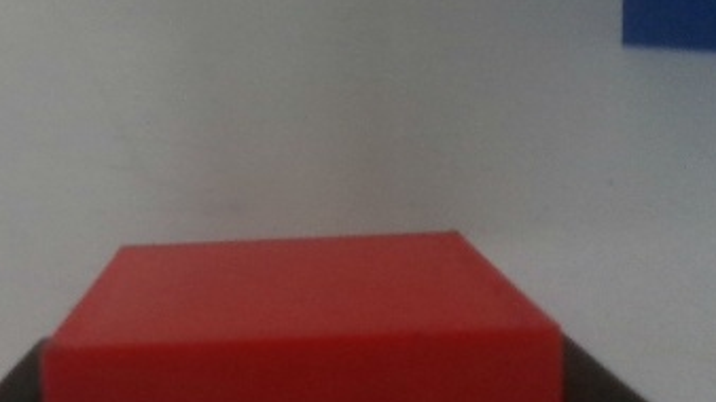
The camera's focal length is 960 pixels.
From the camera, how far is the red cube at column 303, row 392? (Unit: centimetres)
10.5
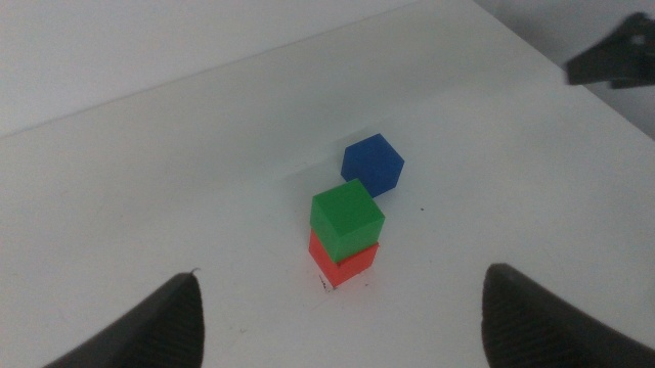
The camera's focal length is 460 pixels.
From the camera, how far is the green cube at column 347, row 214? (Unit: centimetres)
41.6
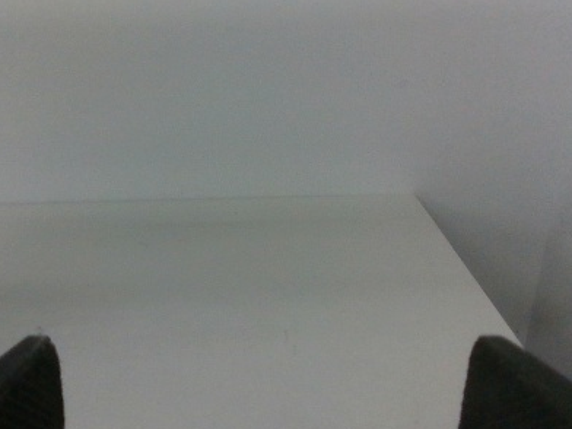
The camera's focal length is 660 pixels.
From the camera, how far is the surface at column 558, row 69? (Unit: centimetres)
66.2
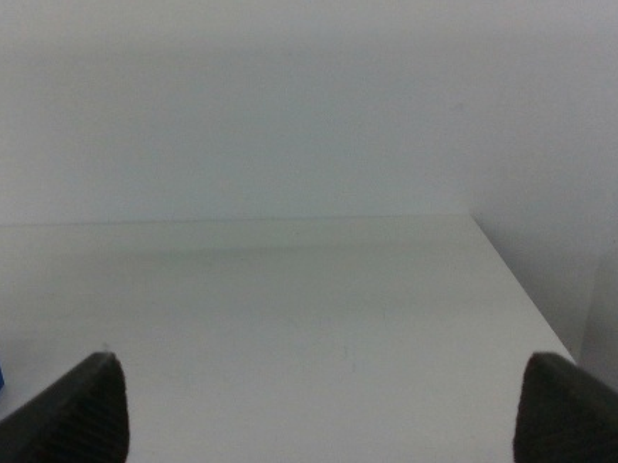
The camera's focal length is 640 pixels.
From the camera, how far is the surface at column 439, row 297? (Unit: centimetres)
52.7
